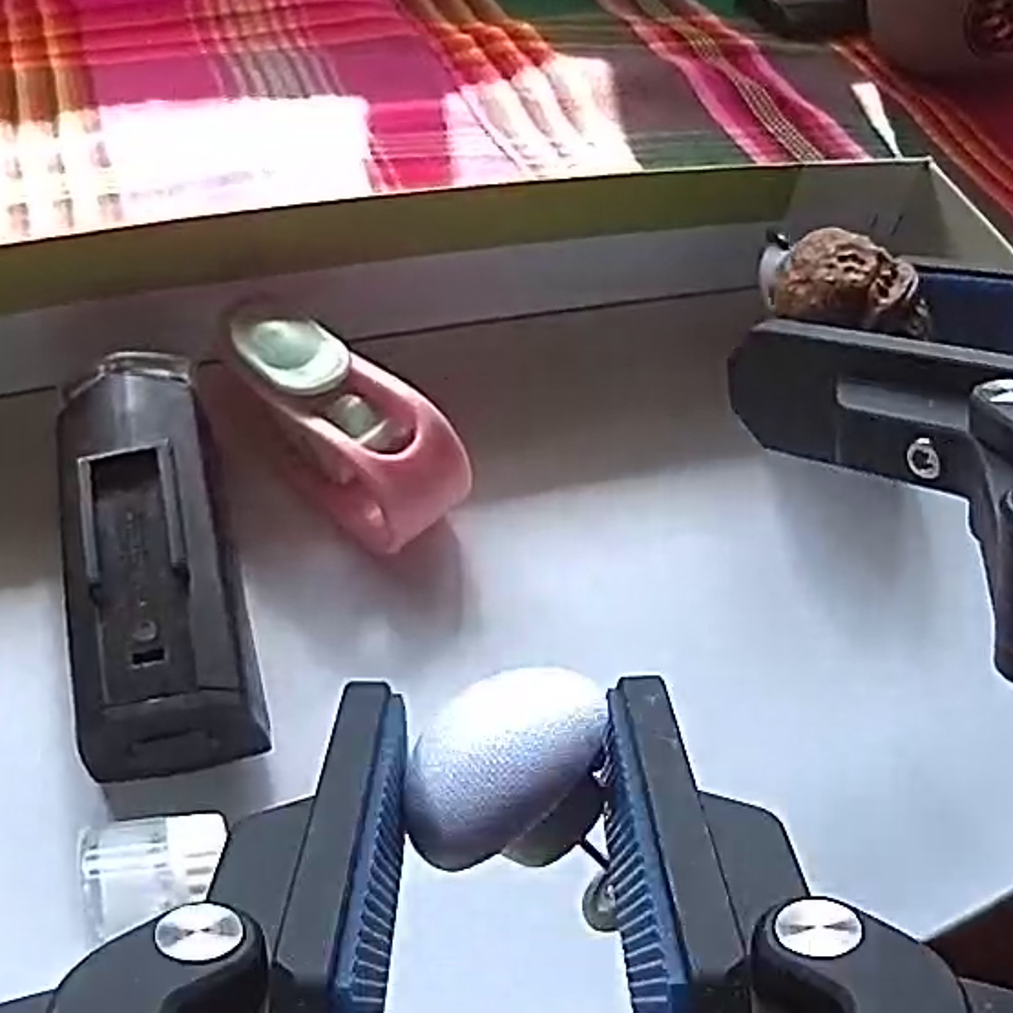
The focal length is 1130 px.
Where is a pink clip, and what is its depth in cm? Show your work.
Location: (362, 444)
Endpoints: (228, 315), (442, 519)
Size in the image = √((442 - 228)² + (519 - 315)²) = 296 px
Actual size ≈ 5.0 cm
Depth = focal length × actual size / size in the image = 1130 × 5.0 / 296 = 19.1 cm
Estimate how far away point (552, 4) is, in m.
0.343
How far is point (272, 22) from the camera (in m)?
0.305
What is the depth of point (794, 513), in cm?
20.9
